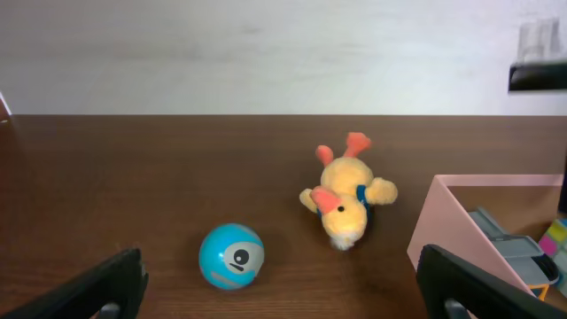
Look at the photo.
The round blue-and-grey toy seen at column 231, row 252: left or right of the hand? Left
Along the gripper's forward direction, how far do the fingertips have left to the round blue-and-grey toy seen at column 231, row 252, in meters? 0.113 meters
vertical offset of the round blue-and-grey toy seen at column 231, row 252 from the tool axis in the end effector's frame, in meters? Down 0.105 meters
